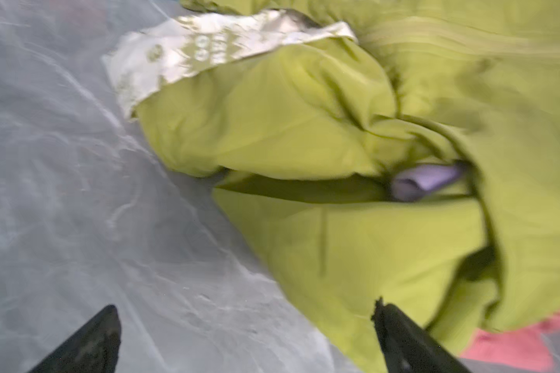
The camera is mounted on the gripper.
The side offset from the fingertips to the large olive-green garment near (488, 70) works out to 0.185 m to the right.
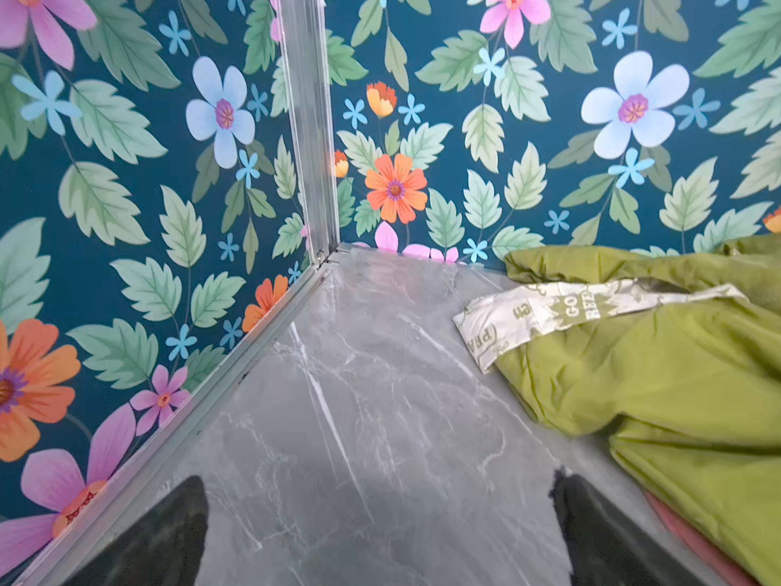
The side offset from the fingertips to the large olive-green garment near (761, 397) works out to 0.228 m to the right.
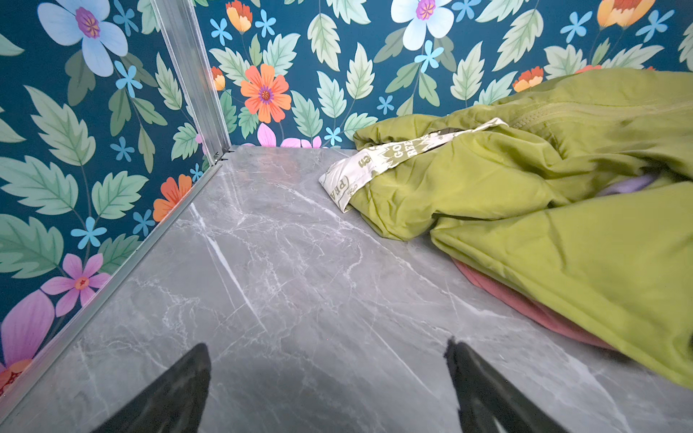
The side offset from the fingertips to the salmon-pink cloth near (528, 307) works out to 0.156 m to the right.
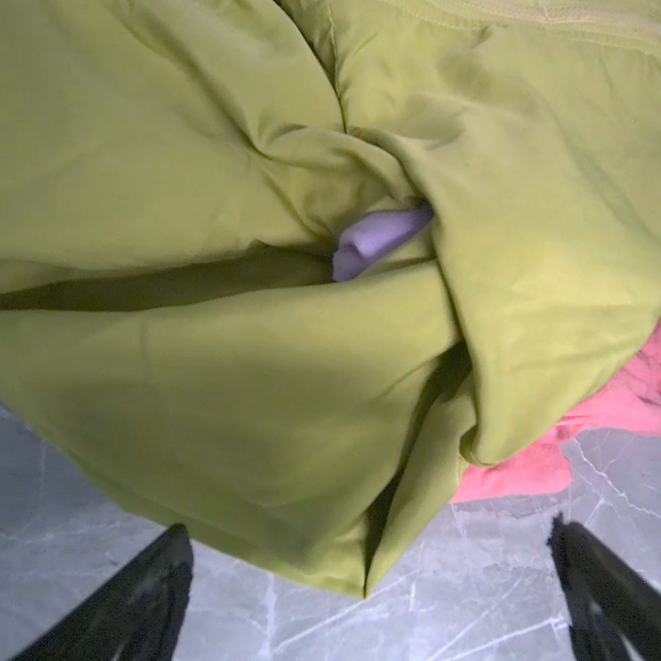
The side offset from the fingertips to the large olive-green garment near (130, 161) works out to 0.078 m to the left.
